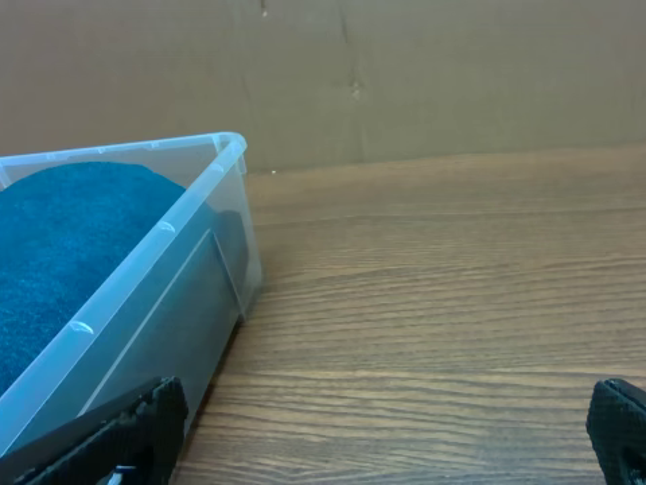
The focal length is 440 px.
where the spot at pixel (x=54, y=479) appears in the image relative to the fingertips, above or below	below
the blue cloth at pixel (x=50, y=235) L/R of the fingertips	left
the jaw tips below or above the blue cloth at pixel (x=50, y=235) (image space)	below
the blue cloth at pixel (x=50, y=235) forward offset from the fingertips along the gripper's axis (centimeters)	16.9
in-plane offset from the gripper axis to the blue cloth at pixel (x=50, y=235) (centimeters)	left: 20.7 / down: 3.6
